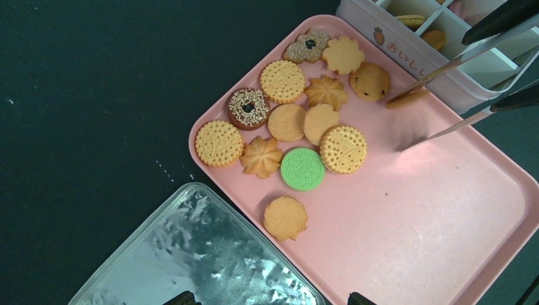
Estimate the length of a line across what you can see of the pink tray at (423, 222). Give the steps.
Actual size ≈ 22.0 cm
Opposite edges: (293, 262), (433, 95)
Size in pixels = √((433 − 293)² + (262 − 95)²) = 218 px
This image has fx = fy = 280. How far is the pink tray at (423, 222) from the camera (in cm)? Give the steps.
Distance = focal length × actual size / size in pixels = 280 × 22.0 / 218 = 28.3 cm
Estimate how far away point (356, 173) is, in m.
0.280
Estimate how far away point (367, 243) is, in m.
0.268
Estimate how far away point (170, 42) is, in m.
0.316
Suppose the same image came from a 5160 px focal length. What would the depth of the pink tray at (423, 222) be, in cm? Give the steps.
Distance = focal length × actual size / size in pixels = 5160 × 22.0 / 218 = 520.7 cm
